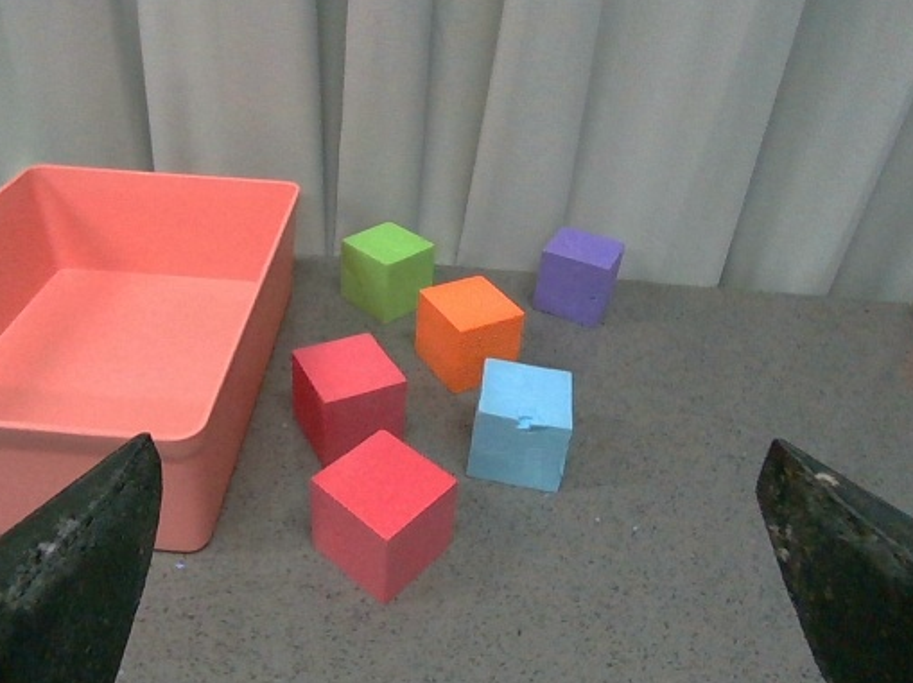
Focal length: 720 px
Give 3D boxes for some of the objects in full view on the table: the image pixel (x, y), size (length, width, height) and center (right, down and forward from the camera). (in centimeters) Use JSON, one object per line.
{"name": "pink cube", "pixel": [382, 511], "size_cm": [6.3, 6.0, 5.8], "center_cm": [-4.2, 10.4, 40.8]}

